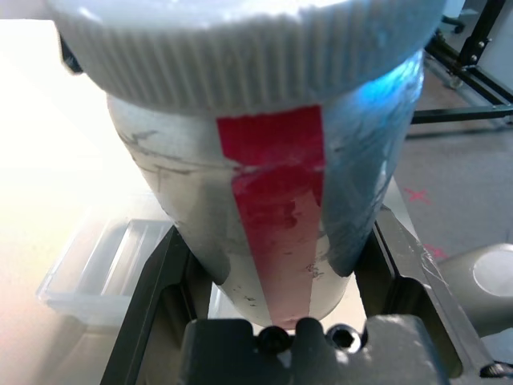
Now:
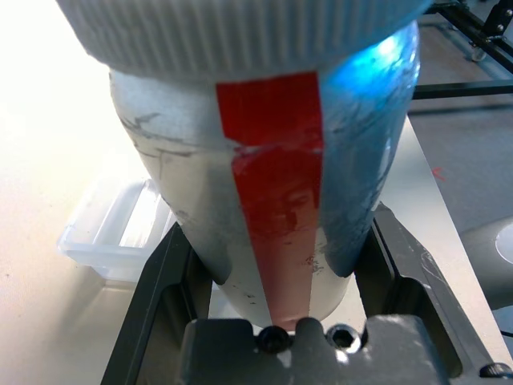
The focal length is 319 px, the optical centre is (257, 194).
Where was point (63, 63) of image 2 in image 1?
[52, 103]
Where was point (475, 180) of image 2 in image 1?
[459, 203]
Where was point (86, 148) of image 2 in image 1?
[72, 189]
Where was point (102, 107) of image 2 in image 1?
[88, 147]
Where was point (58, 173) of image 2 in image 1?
[42, 216]
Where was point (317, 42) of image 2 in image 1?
moved
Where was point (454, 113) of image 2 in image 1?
[436, 137]
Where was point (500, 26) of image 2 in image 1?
[474, 57]
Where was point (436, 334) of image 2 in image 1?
on the gripper
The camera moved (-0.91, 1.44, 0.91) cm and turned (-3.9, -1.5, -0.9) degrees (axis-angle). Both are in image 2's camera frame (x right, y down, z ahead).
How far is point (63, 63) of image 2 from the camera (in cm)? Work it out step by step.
In image 1: (52, 103)
Lens distortion: small
Without the rotation = (52, 103) rotated by (3.9, 1.5, 0.9) degrees = (61, 78)
Shift in y = 78 - 63 = 15 px
Pixels from centre = 78 - 194 = -116 px
Depth = (focal length * move down - pixels from centre * move ahead) / shift = (319 * 1.44 - (-116) * 0.91) / 15 = (459.36 - (-105.56)) / 15 = 564.92 / 15 = 37.7 cm
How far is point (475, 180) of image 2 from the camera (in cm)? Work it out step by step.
In image 1: (459, 203)
Lens distortion: small
Without the rotation = (459, 203) rotated by (3.9, 1.5, 0.9) degrees = (471, 185)
Shift in y = 185 - 180 = 5 px, too small to triangulate
Depth ~ 100.2 cm
